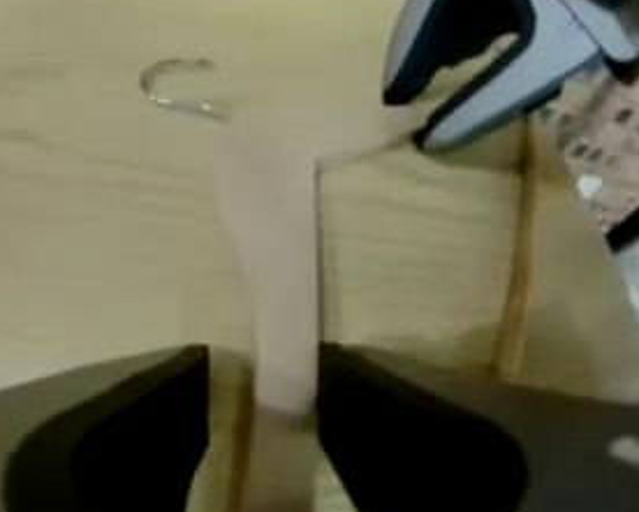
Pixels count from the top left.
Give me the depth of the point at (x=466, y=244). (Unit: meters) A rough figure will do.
0.17 m
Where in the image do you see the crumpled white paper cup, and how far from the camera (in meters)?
I don't see the crumpled white paper cup anywhere in the frame.
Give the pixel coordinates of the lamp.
I can't see the lamp here.
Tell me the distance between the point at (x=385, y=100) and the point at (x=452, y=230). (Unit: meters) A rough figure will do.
0.09 m
